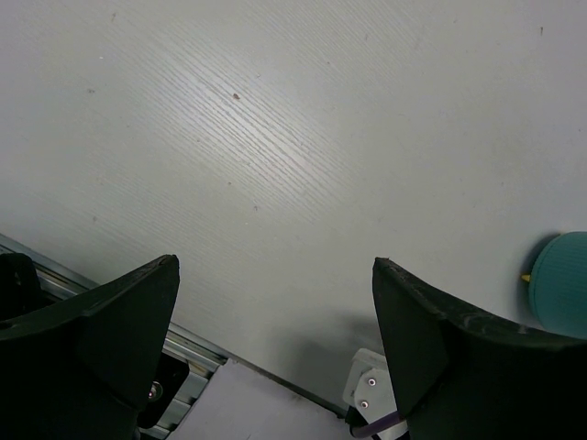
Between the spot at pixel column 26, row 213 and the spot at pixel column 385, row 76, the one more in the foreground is the spot at pixel column 26, row 213.
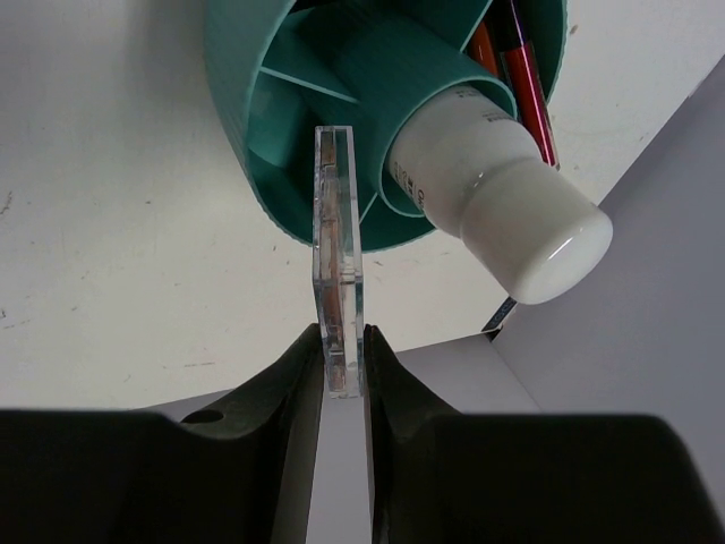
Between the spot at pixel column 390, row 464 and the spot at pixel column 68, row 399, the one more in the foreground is the spot at pixel column 390, row 464.
